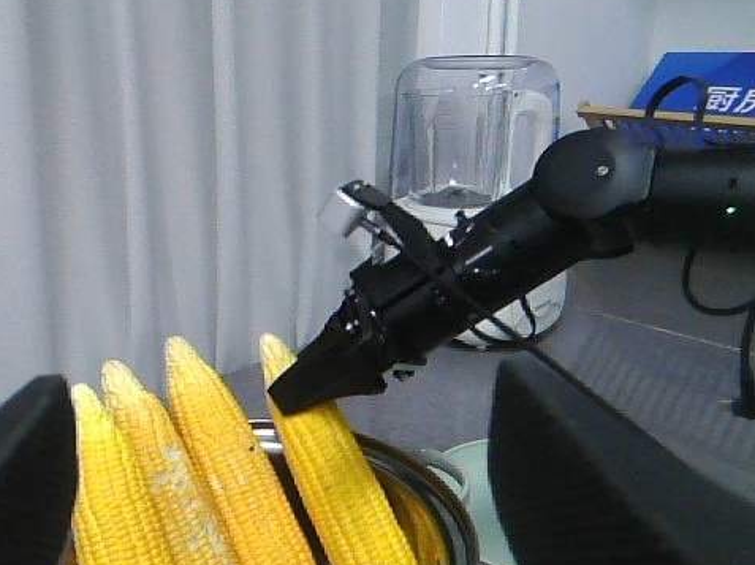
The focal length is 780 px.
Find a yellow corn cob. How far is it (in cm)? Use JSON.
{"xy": [371, 557], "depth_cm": 45.4}
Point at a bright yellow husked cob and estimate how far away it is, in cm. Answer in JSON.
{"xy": [201, 553], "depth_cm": 45.2}
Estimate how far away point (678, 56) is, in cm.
152.5
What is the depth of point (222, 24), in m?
0.84
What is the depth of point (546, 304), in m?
1.02
